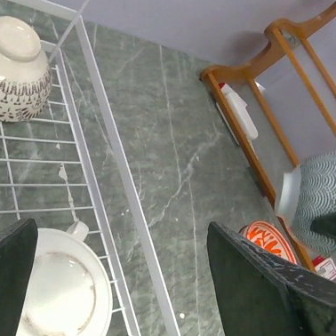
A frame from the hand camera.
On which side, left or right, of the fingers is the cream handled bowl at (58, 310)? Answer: Left.
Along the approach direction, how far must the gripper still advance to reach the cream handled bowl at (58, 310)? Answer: 7 mm.
